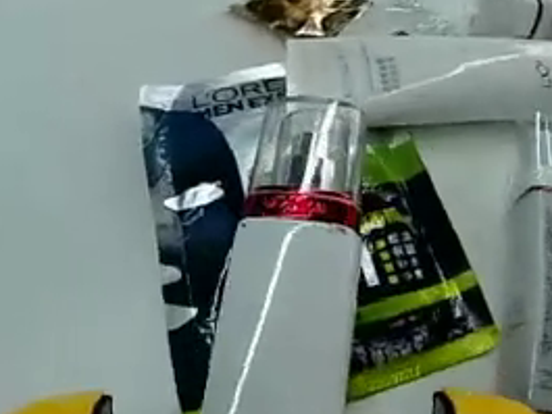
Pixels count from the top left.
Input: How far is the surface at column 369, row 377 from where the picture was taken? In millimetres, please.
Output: 146
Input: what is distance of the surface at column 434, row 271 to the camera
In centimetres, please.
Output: 16.1
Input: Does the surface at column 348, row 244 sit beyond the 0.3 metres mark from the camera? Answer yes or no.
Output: No
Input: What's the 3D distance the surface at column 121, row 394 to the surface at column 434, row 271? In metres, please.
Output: 0.129
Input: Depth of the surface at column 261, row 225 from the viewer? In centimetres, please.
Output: 13.4
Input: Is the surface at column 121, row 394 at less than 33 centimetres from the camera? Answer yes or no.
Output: Yes
